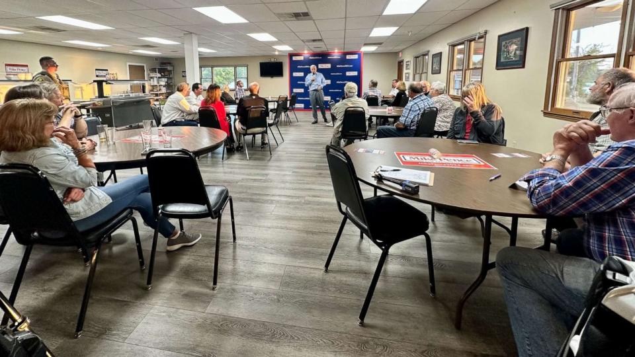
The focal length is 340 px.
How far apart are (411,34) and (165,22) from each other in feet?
20.7

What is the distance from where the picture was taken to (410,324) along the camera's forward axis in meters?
1.74

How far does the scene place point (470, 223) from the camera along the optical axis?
3002 mm

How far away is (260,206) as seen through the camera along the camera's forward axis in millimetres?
3410

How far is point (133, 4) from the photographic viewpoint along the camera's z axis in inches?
223

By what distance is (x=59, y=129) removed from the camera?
2.02 metres

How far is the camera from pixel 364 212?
164 centimetres

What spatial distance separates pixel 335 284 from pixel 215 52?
1393cm

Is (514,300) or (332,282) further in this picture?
(332,282)

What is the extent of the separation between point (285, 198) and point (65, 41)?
10.7 meters

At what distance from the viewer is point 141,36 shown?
9.26m

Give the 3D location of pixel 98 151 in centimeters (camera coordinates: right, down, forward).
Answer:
(-155, -19, 240)

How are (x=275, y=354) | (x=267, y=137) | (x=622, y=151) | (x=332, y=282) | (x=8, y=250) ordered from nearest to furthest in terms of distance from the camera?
(x=622, y=151) → (x=275, y=354) → (x=332, y=282) → (x=8, y=250) → (x=267, y=137)

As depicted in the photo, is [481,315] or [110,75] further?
[110,75]

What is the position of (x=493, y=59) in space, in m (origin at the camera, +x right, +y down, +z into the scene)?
(3.13, -2.13, 6.04)

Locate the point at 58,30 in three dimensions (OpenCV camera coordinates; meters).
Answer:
(-6.31, -3.60, 8.25)

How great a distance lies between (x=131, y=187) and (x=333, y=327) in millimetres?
1524

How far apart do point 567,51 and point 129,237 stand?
535cm

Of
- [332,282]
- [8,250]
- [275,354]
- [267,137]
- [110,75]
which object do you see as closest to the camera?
[275,354]

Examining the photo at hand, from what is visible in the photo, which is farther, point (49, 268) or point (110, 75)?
point (110, 75)

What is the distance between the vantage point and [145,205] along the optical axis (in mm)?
2262

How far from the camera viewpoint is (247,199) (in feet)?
11.8

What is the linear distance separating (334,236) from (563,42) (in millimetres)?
4003
